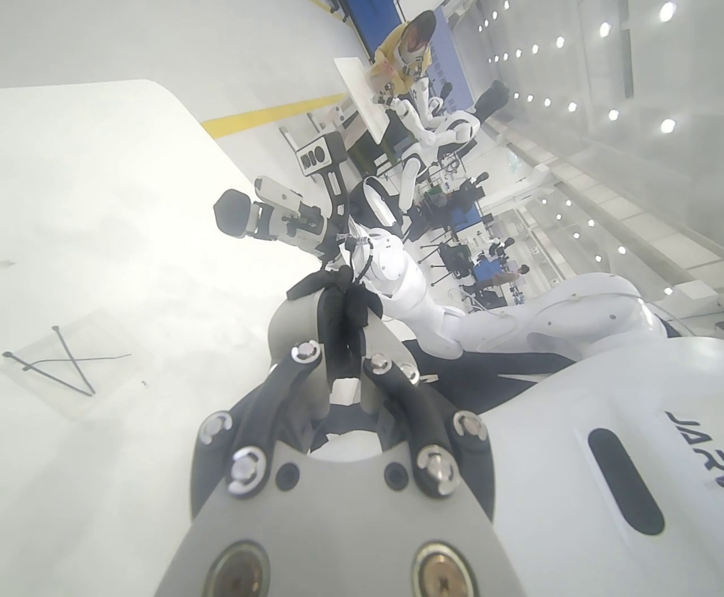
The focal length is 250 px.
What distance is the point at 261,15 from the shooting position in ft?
8.445

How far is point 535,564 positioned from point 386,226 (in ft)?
8.516

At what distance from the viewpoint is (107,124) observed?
44.1 cm

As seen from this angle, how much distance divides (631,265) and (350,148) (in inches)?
194.90

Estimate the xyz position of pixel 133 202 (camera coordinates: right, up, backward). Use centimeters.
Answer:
(-36.9, 16.1, -43.3)

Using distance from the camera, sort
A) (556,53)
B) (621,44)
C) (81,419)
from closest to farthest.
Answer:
(81,419) < (621,44) < (556,53)

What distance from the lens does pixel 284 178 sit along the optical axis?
6.406 ft

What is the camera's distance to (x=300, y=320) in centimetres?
11.3

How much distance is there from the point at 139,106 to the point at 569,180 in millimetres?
6720

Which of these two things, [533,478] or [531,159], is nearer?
[533,478]

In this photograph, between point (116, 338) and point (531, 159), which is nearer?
point (116, 338)

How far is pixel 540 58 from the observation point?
4.653 meters

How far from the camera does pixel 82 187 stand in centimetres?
38.3

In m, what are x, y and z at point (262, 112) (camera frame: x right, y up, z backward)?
(-0.685, 1.476, -2.019)

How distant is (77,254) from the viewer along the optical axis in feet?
1.160

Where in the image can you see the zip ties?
(58, 361)

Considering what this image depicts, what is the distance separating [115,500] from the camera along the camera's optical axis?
1.004 ft

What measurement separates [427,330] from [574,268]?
5890mm
